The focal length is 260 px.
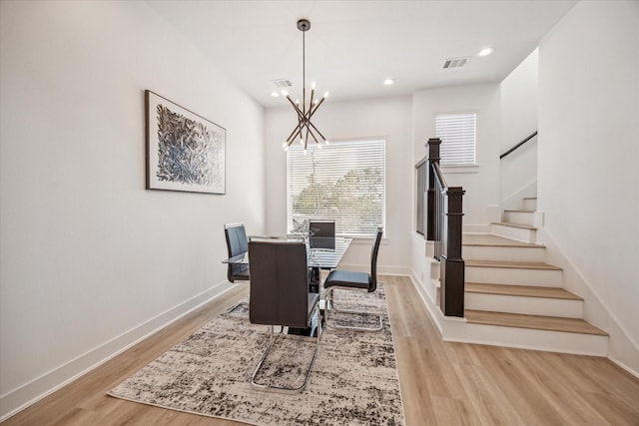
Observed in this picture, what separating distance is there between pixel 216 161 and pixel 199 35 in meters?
1.36

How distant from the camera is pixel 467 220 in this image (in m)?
4.05

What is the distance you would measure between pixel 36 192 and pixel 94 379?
1315 mm

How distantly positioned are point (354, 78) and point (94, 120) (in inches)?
123

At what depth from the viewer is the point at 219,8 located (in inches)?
95.3

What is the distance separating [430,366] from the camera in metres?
1.96

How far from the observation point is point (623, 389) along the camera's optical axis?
169cm

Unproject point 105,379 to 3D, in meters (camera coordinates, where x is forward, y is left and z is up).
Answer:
(1.82, 1.49, -1.16)

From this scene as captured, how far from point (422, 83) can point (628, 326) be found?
3.52 m

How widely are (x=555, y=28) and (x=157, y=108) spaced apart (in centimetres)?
407

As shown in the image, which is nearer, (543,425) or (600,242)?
(543,425)

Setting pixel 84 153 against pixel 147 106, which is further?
pixel 147 106

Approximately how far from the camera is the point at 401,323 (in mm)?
2668

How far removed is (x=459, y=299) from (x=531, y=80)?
13.2ft

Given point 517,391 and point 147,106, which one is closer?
point 517,391

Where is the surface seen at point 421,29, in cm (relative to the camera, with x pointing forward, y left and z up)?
(273, -107, 192)

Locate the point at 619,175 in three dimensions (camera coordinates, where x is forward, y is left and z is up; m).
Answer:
(1.96, -2.25, 0.28)

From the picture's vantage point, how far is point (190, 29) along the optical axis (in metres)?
2.72

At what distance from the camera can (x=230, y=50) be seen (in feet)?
10.1

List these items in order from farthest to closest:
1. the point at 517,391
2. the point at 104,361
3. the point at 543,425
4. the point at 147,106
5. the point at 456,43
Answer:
the point at 456,43
the point at 147,106
the point at 104,361
the point at 517,391
the point at 543,425

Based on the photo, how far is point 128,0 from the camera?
2.22m

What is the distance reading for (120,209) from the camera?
7.07ft

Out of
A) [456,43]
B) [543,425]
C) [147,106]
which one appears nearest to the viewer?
[543,425]
